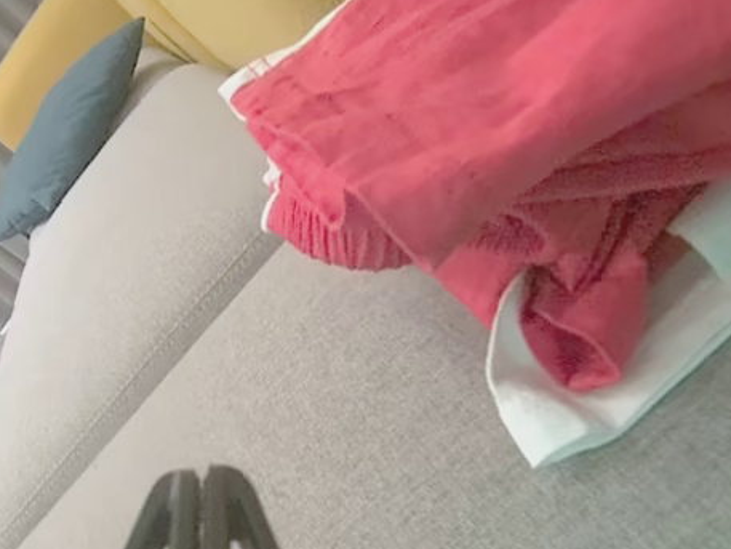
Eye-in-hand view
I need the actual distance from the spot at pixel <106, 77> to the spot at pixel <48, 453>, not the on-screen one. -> 1.226 m.
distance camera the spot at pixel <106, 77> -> 1.705 m.
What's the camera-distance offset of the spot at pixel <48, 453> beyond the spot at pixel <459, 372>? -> 0.407 m.
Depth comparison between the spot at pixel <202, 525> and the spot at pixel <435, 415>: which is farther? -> The spot at pixel <435, 415>.
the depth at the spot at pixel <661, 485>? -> 0.183 m.
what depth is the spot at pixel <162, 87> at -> 1.491 m.
